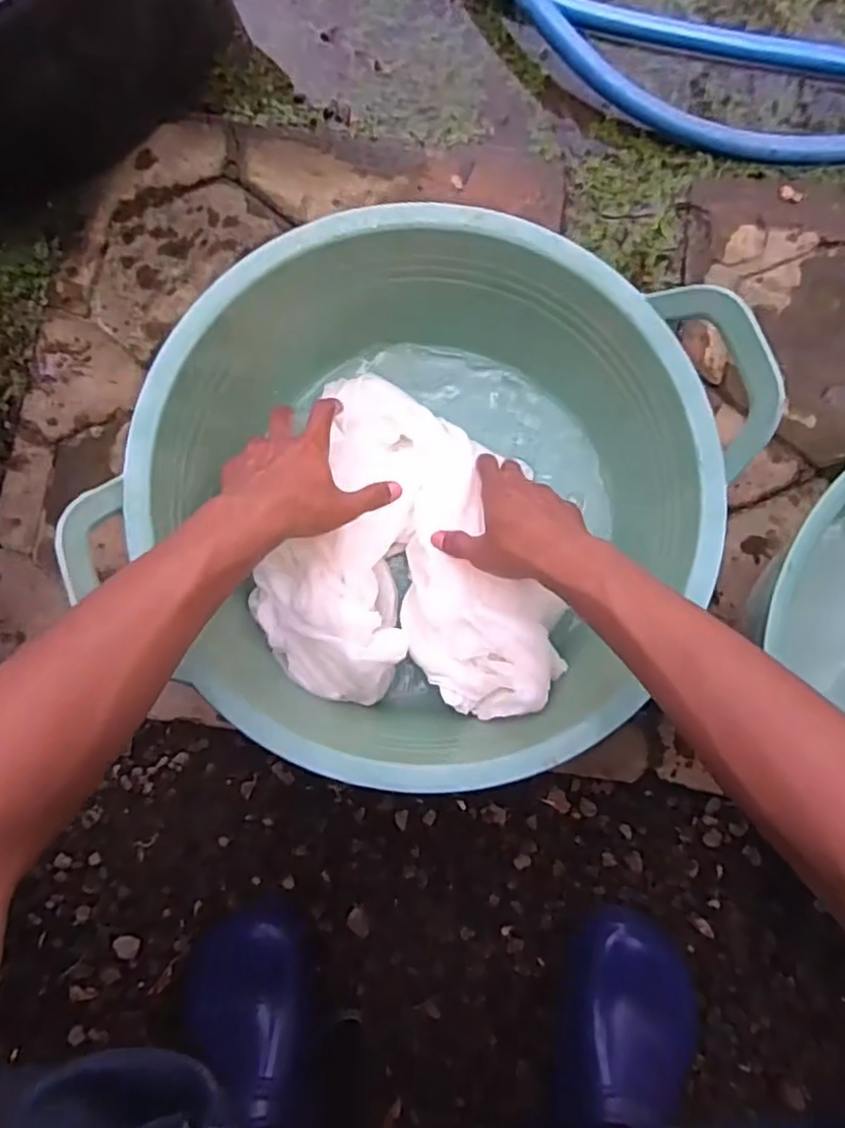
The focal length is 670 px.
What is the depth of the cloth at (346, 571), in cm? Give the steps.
Endpoints: (368, 373), (368, 707)
True size ≈ 26.3 cm
Size in pixels = 707 - 373 = 334 px
Distance = focal length * true size / size in pixels = 670 * 26.3 / 334 = 52.8 cm
